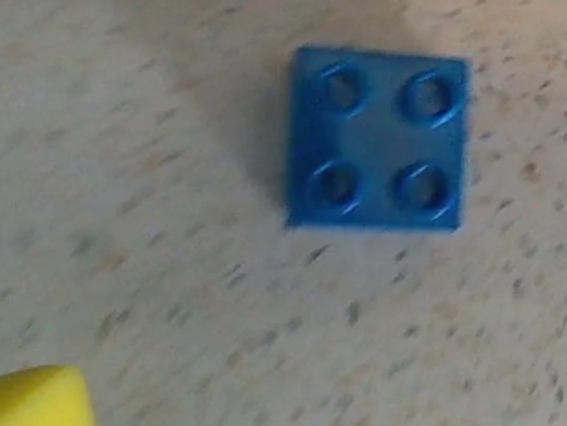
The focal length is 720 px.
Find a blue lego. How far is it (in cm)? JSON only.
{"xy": [377, 118], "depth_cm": 12.5}
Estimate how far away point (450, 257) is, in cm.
14.9
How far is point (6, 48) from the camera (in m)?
0.13
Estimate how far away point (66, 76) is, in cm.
13.5
